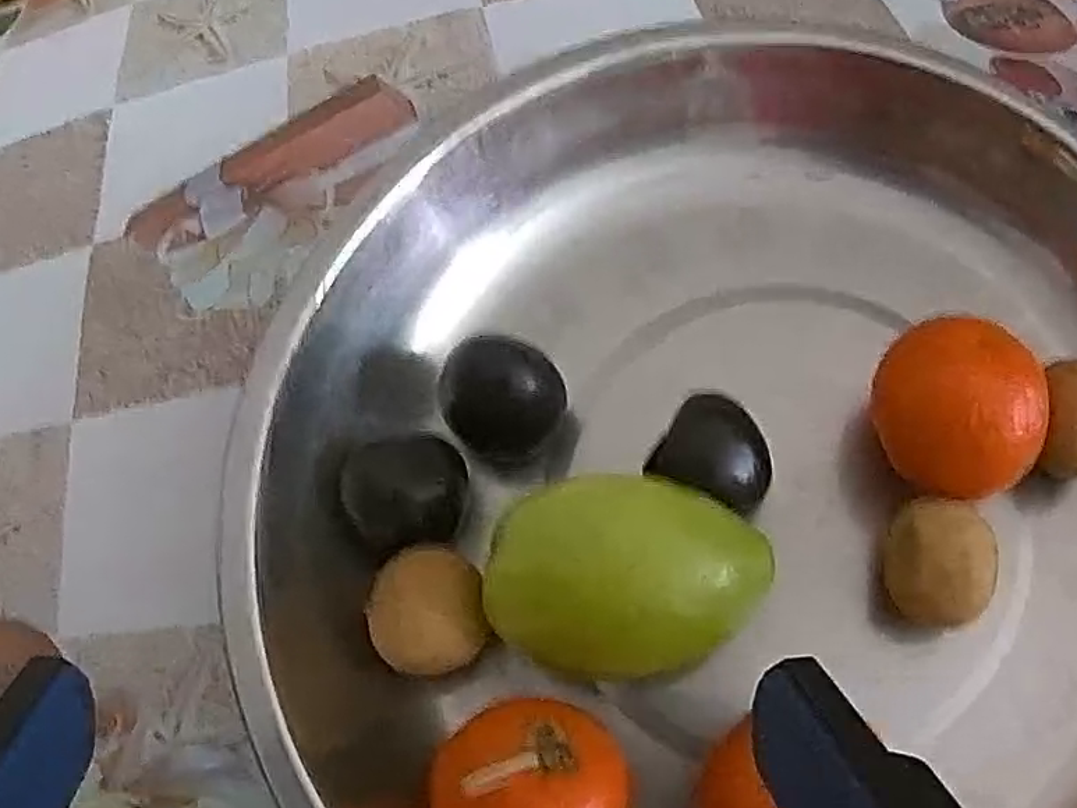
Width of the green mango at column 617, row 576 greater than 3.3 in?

No.

